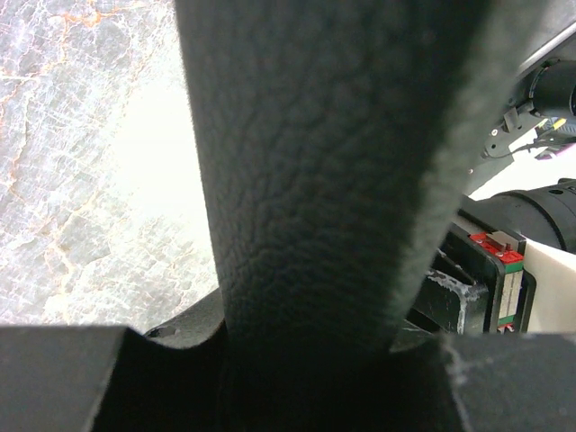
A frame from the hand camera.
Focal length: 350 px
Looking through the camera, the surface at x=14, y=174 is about 34.7 cm away.
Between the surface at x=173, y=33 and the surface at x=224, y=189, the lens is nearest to the surface at x=224, y=189.
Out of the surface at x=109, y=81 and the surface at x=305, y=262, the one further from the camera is the surface at x=109, y=81.
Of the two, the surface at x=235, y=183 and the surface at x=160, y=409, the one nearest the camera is the surface at x=160, y=409.
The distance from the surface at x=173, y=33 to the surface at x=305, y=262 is 34.5 cm.
